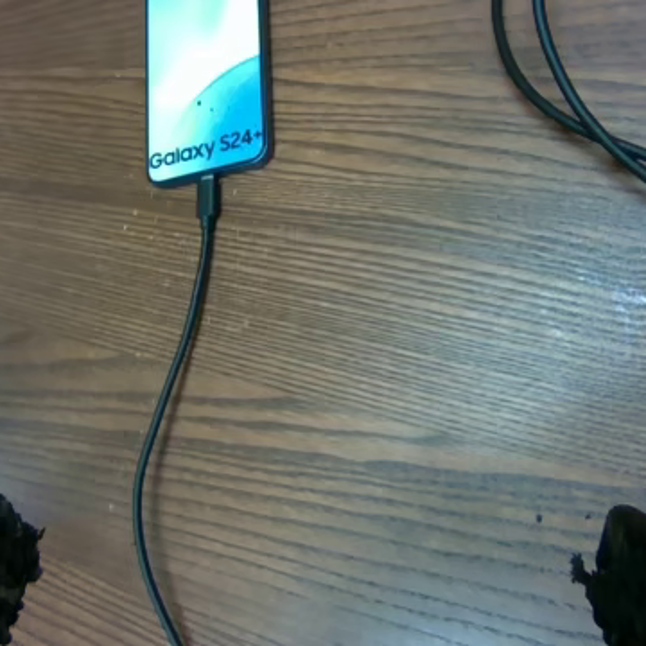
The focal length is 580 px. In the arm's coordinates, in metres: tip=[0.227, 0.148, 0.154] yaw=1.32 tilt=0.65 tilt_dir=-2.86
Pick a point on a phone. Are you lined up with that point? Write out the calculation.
Phone: pixel (207, 34)
Spot straight below the gripper: (461, 445)
Error right in the picture ~ -0.129 m
Error up in the picture ~ 0.213 m
Picture right, in the arm's axes = (cos(yaw), sin(yaw)) = (cos(1.32), sin(1.32)) = (0.248, 0.969)
Picture up, in the arm's axes = (-sin(yaw), cos(yaw)) = (-0.969, 0.248)
Move = error right * picture right + error up * picture up = -0.129 * (0.248, 0.969) + 0.213 * (-0.969, 0.248) = (-0.238, -0.072) m
New position = tip + move = (0.227, 0.148) + (-0.238, -0.072) = (-0.011, 0.076) m
Length of the move = sqrt((-0.238)**2 + (-0.072)**2) = 0.249 m
Lined up (within 0.02 m)? 0.249 >= 0.02, so no
